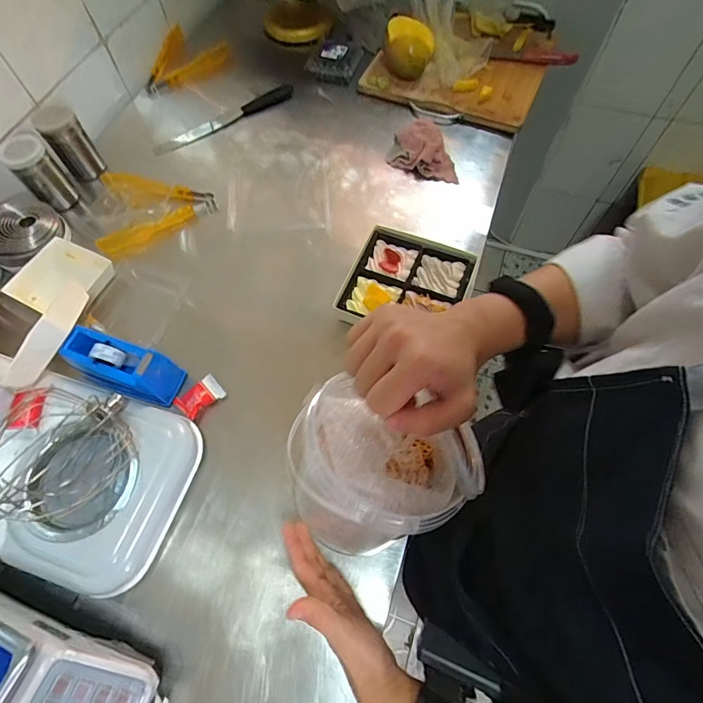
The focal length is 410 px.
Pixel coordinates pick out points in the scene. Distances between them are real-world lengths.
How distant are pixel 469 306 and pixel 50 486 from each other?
533 millimetres

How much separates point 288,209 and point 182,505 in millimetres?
524

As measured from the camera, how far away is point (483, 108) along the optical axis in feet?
2.75

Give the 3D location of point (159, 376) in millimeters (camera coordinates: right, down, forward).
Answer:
(-258, 33, 554)

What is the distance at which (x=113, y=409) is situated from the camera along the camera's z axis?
0.52 metres

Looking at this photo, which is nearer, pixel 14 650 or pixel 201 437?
pixel 14 650

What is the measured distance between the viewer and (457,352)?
284 mm

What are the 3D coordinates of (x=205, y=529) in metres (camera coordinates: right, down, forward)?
(-0.183, 0.223, 0.515)

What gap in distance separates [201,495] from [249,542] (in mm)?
88

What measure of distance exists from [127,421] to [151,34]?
85.9 centimetres

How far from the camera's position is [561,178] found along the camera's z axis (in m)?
1.41

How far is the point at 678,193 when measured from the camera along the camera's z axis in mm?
325

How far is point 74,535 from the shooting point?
47.3 cm

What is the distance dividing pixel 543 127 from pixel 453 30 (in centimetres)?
42.7

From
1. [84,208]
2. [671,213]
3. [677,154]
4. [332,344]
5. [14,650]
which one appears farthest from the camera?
[677,154]

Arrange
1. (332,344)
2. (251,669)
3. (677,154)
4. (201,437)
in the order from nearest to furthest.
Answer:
(251,669) < (201,437) < (332,344) < (677,154)

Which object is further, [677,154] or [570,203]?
[570,203]

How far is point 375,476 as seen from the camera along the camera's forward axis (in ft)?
1.23

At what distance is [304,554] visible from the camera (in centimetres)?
40.8

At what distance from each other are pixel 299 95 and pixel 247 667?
3.275 feet

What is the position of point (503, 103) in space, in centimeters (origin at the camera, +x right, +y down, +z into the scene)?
(32.4, -53.1, 88.1)

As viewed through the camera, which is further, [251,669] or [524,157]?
[524,157]

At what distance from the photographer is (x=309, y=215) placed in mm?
732
